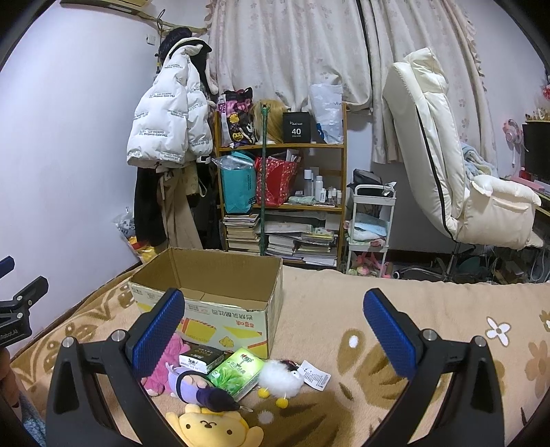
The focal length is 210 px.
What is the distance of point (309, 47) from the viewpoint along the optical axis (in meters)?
0.899

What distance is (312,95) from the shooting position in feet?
3.041

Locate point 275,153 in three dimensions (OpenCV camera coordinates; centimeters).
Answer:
(0.5, -39.1, 106.9)

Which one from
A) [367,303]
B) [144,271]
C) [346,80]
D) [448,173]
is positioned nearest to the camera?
[367,303]

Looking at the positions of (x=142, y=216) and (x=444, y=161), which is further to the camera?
(x=142, y=216)

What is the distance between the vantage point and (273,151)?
106.7 cm

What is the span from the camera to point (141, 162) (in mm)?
785

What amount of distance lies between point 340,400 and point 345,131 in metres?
1.014

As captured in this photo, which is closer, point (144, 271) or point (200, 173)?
point (144, 271)

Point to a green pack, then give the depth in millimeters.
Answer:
(237, 375), 230 millimeters

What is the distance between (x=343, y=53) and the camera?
2.853 feet

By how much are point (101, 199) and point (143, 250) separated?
418mm

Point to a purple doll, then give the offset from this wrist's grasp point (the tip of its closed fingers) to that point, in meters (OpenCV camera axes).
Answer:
(196, 389), offset (-0.096, 0.158, 0.060)

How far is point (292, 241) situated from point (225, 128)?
72.8 cm

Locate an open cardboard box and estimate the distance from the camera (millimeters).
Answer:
(220, 296), 438 millimeters

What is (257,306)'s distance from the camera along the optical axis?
41.0 centimetres

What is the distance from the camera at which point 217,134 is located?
1.050 metres

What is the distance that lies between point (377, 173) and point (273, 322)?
3.882 ft

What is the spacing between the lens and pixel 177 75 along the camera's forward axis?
0.783 m

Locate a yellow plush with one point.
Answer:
[213,426]

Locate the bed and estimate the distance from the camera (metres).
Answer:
(343, 309), 0.393 metres

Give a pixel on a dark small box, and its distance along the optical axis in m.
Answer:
(201, 358), 0.247 m

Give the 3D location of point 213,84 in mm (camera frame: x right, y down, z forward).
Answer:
(-386, -906, 1076)
